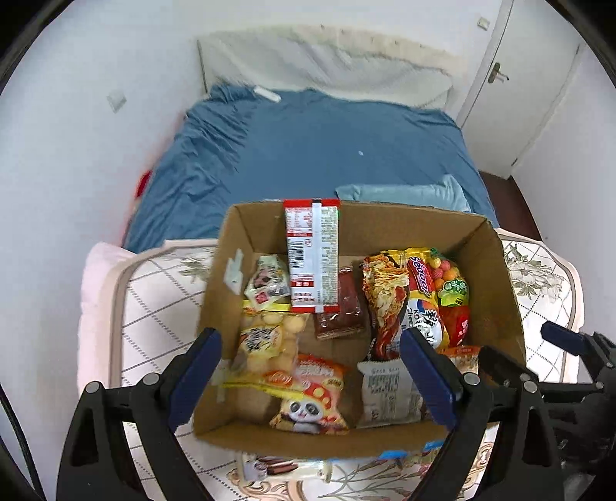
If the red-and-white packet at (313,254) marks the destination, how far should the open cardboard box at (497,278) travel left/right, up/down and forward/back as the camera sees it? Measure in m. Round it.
0.23 m left, 0.03 m up, 0.04 m forward

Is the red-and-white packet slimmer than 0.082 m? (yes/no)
yes

